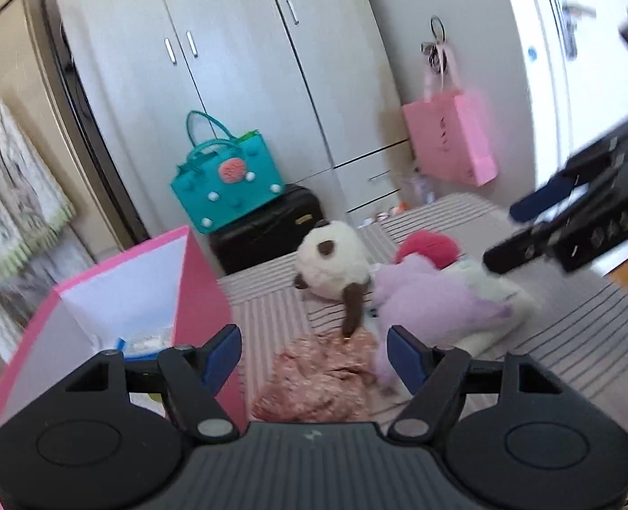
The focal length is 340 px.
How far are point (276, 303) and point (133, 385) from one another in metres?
0.274

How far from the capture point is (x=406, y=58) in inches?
38.02

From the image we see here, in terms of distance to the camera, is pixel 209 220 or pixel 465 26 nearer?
pixel 465 26

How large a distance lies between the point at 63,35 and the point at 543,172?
1.548 meters

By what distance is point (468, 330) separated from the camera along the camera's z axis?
0.666 ft

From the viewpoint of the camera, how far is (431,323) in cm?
20.4

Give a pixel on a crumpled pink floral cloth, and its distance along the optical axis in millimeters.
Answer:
(327, 376), 197 millimeters

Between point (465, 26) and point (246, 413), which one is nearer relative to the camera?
point (246, 413)

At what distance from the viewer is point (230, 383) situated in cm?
24.1

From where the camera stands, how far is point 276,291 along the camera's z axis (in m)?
0.370

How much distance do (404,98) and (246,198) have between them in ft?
2.283

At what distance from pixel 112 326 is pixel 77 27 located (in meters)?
0.996

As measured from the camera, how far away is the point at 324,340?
252 millimetres

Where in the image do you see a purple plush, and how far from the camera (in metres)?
[426, 295], 0.219 metres

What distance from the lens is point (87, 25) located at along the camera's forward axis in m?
0.670

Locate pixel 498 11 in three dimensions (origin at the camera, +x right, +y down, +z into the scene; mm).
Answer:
(409, -537, 504)

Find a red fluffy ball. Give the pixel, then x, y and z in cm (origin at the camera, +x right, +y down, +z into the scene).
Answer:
(430, 246), at (10.9, -0.8, 29.9)

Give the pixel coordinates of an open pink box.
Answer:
(202,291)

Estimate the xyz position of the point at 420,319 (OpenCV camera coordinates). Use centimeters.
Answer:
(7.0, 4.2, 20.8)

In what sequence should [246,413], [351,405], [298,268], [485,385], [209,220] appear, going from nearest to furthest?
[485,385] < [351,405] < [246,413] < [298,268] < [209,220]

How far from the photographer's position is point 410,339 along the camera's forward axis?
0.111 metres
